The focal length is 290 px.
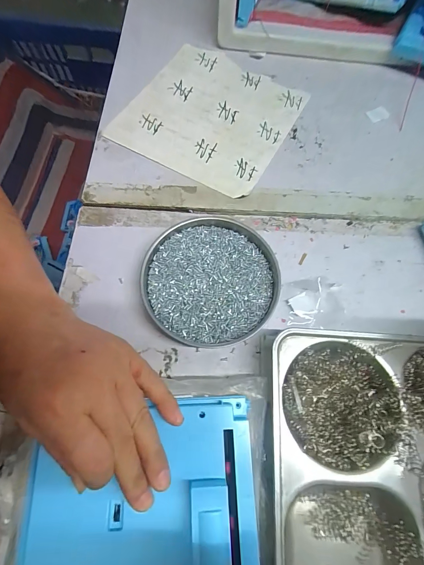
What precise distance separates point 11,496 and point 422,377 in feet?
1.115

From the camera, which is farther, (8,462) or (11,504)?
(8,462)

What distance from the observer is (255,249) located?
31.0cm

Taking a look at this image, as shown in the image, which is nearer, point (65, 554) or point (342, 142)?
point (65, 554)

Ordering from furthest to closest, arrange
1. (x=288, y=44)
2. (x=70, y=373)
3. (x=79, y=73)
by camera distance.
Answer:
(x=79, y=73) > (x=288, y=44) > (x=70, y=373)

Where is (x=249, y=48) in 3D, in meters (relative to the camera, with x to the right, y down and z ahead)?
(0.056, -0.354, 0.435)

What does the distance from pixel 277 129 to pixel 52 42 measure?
3.030 ft

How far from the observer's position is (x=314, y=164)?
0.365m

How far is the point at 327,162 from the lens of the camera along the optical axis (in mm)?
368

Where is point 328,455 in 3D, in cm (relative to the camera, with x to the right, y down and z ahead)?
(9.2, 13.7, 22.7)

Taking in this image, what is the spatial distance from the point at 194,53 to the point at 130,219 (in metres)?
0.294

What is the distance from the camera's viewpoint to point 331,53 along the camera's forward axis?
44.4 cm

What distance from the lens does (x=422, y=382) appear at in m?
0.243

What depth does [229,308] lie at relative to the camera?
29.4cm

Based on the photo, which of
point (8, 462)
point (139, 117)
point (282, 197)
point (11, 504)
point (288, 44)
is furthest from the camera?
point (288, 44)

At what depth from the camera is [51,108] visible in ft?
3.518

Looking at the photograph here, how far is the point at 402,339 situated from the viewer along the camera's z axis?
0.828 feet

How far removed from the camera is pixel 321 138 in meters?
0.381

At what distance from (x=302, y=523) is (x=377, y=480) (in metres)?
0.071

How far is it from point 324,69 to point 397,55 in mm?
102

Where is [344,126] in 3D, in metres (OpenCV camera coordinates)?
(0.182, -0.214, 0.393)

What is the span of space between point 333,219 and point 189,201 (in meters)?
0.171

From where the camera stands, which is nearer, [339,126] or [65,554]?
[65,554]
